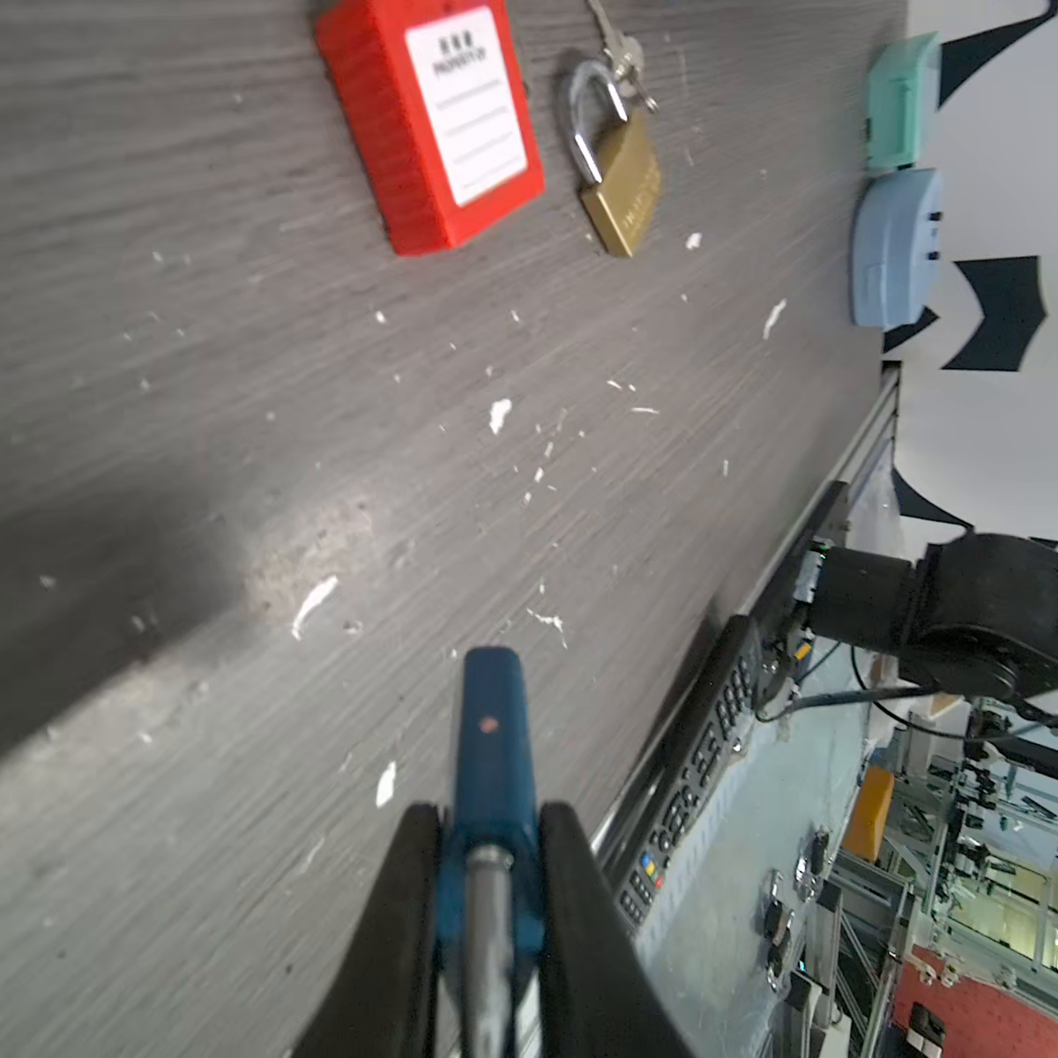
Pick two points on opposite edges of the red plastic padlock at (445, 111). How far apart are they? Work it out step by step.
Physical span ≈ 4.1 cm
Edges: (354, 134), (524, 93)
Span in the image = √((524 − 354)² + (134 − 93)²) = 175 px
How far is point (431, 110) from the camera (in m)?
0.121
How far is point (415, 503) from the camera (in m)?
0.161
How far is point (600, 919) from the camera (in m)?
0.064
